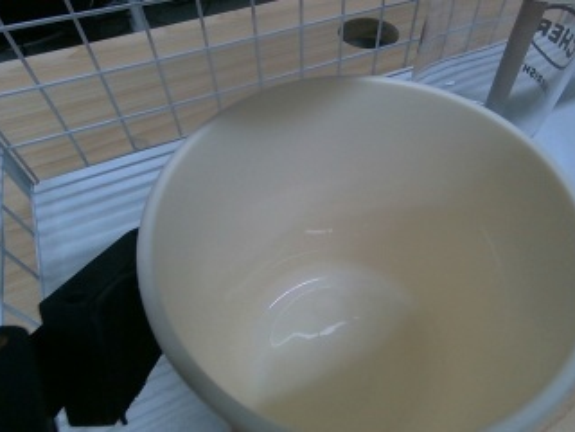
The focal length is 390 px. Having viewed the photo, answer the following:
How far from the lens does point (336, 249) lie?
0.402 ft

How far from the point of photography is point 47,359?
6.7 cm

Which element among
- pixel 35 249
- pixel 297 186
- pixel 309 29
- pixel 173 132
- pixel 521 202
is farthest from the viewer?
pixel 309 29

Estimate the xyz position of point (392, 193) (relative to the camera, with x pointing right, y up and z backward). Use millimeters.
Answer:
(29, 6, -106)

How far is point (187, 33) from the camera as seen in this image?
31.1 centimetres

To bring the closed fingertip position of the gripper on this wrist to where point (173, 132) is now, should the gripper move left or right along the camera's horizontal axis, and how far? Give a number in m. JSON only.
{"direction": "left", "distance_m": 0.086}

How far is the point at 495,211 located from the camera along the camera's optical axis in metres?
0.089

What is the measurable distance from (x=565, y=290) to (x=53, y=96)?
0.309m

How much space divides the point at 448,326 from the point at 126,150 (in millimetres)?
207

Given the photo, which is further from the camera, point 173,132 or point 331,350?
point 173,132

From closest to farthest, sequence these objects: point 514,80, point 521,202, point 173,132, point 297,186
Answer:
point 521,202 < point 297,186 < point 514,80 < point 173,132

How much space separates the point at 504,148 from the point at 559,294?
0.033m

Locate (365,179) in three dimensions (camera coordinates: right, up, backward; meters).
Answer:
(0.021, 0.010, -0.105)

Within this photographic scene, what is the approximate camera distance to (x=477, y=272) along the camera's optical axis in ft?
0.307

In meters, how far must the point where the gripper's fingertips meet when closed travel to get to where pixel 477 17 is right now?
0.113

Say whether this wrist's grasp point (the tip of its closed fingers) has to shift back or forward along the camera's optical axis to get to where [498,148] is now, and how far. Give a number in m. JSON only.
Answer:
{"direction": "back", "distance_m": 0.027}

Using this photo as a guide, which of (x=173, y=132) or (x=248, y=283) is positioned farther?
(x=173, y=132)

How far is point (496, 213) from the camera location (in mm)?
89

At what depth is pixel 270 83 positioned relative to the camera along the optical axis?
0.261 metres

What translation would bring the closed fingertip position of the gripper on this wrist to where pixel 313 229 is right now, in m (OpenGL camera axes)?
(-0.009, 0.004, -0.003)

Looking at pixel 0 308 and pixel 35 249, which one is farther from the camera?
pixel 35 249

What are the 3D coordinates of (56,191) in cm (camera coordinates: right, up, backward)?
(-11.5, 1.2, -20.1)

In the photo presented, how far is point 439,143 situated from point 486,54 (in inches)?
3.85

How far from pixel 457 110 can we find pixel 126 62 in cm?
27.3

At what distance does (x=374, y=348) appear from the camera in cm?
11.0

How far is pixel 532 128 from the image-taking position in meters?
0.185

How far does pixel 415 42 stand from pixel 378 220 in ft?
0.789
